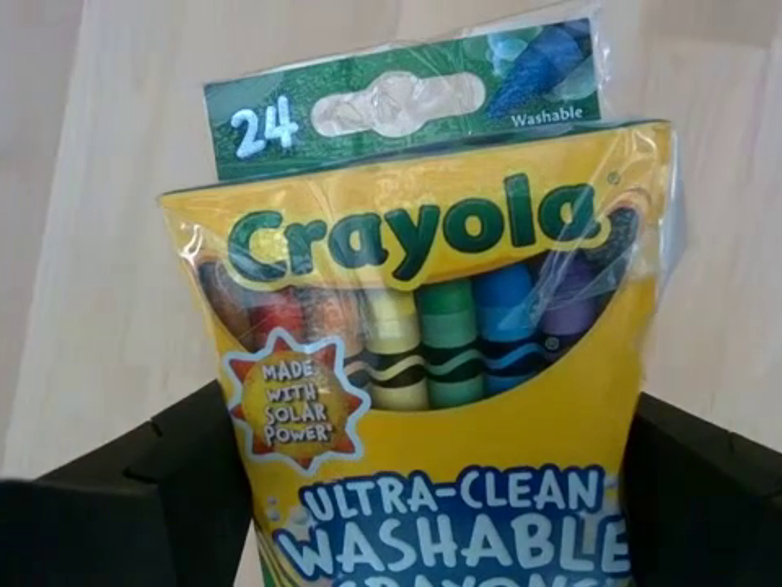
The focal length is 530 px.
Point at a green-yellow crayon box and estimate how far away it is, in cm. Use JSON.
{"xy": [427, 282], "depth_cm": 6.8}
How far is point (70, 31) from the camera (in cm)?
23.1
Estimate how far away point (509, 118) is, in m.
0.080
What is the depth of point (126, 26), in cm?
22.8
